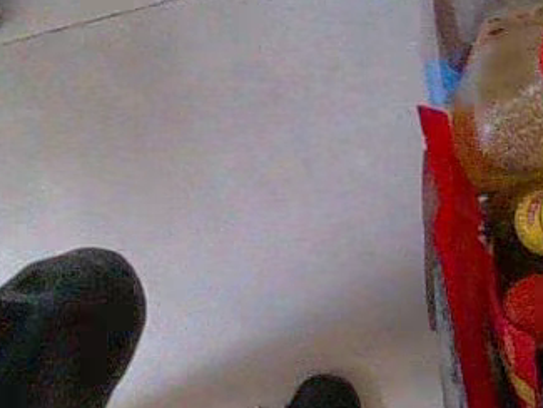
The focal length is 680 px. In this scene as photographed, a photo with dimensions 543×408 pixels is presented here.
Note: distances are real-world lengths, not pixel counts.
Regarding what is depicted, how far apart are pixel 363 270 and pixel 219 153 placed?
0.596 feet

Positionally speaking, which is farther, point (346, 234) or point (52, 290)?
point (346, 234)

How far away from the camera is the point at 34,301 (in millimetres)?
78

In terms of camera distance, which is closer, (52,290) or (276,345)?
(52,290)

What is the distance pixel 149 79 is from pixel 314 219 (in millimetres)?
218

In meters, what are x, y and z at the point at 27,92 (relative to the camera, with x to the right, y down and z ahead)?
(-0.247, -0.112, 0.698)

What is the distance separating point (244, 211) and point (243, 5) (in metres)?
0.205

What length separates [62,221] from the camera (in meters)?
0.681

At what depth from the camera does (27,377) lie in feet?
0.228

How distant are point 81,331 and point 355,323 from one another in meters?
0.571

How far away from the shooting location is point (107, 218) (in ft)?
2.220

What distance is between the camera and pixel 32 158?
0.691 m

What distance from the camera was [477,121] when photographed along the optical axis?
15.05 inches

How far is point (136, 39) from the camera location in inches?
27.23

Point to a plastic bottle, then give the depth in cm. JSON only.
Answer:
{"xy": [528, 136], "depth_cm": 36.1}

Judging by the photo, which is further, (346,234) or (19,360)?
(346,234)

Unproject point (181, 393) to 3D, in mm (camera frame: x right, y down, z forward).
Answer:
(-88, 185, 650)

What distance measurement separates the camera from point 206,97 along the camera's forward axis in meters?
0.678
